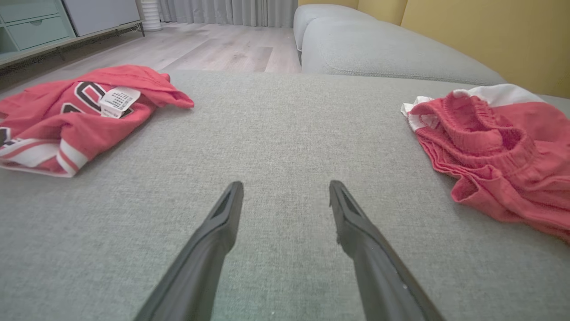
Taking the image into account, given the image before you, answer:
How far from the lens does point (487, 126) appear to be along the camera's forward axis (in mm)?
174

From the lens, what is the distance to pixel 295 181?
0.175 meters

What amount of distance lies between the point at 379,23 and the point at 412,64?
690 mm

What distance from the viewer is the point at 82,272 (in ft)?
0.410

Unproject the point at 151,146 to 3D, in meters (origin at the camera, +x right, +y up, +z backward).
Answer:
(-0.126, 0.022, -0.203)

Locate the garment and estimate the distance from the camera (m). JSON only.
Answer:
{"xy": [499, 142], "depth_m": 0.156}

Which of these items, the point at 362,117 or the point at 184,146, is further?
the point at 362,117

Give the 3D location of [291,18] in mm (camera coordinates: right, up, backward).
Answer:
(88, 2181, -3095)

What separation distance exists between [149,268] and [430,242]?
179 mm

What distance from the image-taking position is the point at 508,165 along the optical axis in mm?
145

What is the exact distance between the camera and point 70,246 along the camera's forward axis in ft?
0.443

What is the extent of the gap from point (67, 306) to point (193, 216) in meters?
0.082

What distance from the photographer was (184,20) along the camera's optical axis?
3160 mm

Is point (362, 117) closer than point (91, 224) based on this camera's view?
No

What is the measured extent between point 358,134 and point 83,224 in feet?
0.788

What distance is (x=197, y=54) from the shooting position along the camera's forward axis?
6.037 feet

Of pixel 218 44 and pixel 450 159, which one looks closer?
pixel 450 159

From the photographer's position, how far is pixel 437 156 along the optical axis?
190 millimetres
